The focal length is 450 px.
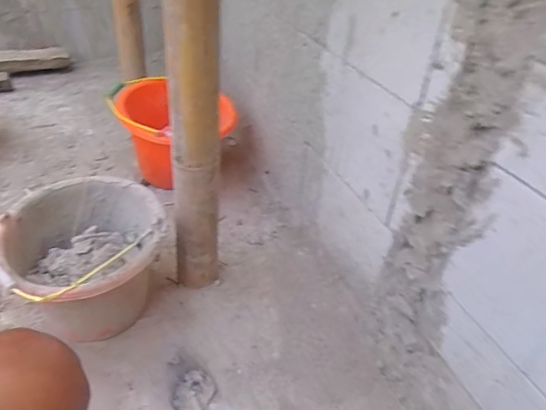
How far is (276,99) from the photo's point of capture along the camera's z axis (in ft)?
3.752

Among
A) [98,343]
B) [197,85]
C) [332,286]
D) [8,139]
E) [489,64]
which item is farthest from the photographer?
[8,139]

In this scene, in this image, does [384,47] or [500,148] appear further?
[384,47]

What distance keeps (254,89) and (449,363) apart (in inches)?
33.48

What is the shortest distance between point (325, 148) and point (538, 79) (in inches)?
18.30

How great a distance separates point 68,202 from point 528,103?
0.762 m

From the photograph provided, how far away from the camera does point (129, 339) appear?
0.799 metres

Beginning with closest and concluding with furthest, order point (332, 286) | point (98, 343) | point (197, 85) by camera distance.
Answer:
point (197, 85) < point (98, 343) < point (332, 286)

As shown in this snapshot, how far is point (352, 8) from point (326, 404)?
658 mm

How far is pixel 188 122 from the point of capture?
0.707 meters

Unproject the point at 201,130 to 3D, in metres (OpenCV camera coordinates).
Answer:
(-0.114, -0.118, 0.715)

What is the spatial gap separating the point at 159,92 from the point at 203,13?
625mm

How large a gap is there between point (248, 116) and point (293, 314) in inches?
25.84

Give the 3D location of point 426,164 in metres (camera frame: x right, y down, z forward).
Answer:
(0.213, -0.056, 0.659)

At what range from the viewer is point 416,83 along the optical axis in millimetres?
656

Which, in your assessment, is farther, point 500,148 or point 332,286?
point 332,286

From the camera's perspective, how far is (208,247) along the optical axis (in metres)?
0.858

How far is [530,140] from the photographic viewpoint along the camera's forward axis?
1.667 ft

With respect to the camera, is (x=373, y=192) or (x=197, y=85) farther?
(x=373, y=192)

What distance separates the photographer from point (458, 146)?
604 mm

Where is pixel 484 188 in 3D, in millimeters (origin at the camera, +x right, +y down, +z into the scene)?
(257, -20, 583)

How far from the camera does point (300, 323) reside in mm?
867

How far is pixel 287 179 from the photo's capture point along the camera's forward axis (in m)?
1.143
